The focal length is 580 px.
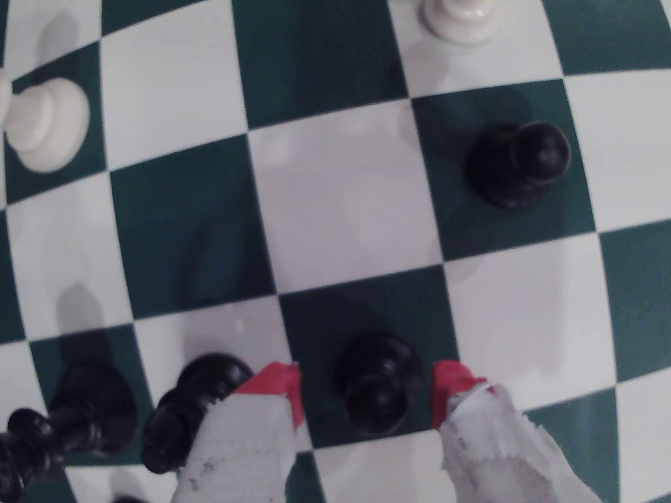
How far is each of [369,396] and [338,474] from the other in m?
0.040

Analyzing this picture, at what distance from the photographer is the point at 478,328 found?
12.5cm

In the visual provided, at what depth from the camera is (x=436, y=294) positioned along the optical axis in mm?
125

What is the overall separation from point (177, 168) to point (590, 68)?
10.2 cm

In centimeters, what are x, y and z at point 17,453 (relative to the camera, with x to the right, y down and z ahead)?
(-6.2, 3.8, 8.6)

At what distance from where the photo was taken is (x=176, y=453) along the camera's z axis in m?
0.090

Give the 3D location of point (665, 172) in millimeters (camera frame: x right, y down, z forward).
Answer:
(80, -20, 120)

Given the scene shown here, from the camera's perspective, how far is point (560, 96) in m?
0.122

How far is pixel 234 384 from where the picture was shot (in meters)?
0.121

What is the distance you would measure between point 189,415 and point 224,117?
68mm

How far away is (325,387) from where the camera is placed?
0.128 metres

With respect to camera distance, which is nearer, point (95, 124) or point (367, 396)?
point (367, 396)

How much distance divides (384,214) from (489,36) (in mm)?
48

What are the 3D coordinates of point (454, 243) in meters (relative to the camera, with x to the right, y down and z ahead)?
(0.026, -0.002, 0.125)

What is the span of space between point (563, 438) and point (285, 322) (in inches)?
2.84

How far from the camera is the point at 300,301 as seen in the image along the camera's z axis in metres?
0.128

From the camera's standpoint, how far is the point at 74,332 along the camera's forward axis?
133 millimetres

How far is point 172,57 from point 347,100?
0.046 meters

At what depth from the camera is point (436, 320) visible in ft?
0.412
